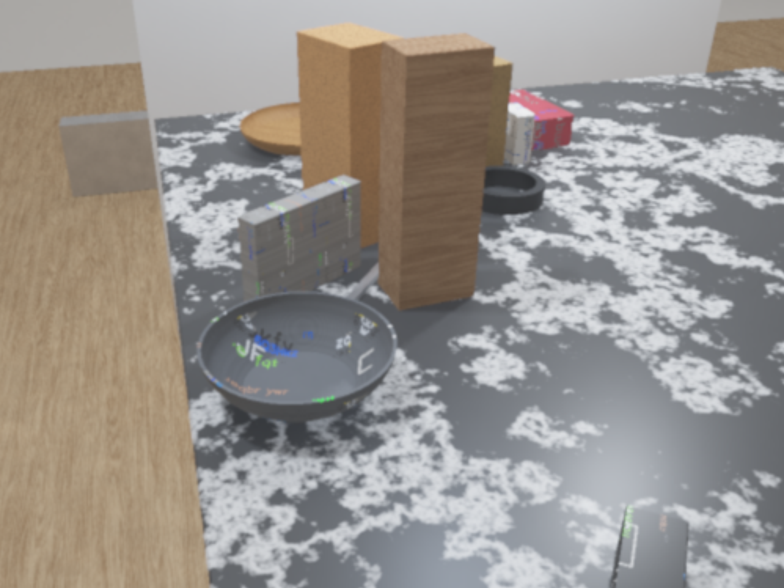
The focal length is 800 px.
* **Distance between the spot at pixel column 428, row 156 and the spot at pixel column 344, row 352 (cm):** 18.3 cm
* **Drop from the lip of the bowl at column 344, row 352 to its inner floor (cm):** 4.1 cm
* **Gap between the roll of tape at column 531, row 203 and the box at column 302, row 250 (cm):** 19.9 cm
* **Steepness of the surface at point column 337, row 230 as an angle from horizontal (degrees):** 90°
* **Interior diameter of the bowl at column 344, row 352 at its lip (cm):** 15.2 cm
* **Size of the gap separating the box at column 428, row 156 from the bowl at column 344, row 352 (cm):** 6.9 cm
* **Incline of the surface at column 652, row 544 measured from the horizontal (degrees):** 0°
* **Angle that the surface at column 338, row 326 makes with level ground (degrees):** 51°
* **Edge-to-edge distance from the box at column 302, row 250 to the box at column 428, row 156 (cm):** 3.8 cm
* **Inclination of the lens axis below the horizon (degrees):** 31°
